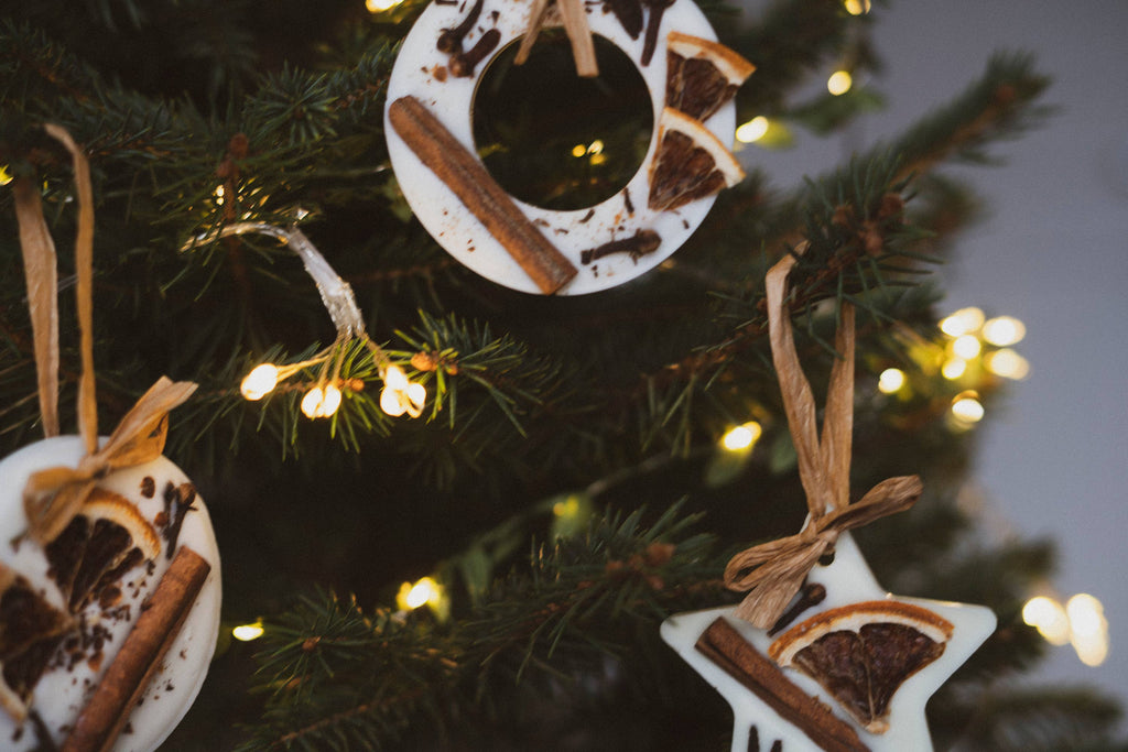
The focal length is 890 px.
If you stretched a string from the cinnamon stick seen at (x=480, y=193) straight to the raffia ribbon seen at (x=42, y=303), how long would it be, in cm? Just the number. Answer: 12.1
What's the camera depth reading for the cinnamon stick seen at (x=480, y=193), in cm? Just the number. Answer: 26.6
The surface at (x=292, y=642) from the dried orange slice seen at (x=865, y=653), distance, in cm? Just the number. Answer: 16.1
Find the real distance, not the image one, between the surface at (x=457, y=407) and the surface at (x=456, y=443). (Unit: cm) Just the number. Answer: 1.9
From where the camera sits, does the surface at (x=292, y=642) lie nearer than the surface at (x=457, y=407)? Answer: yes
Camera-to-dried orange slice seen at (x=865, y=653) range, in cm? Just the number. Answer: 25.1
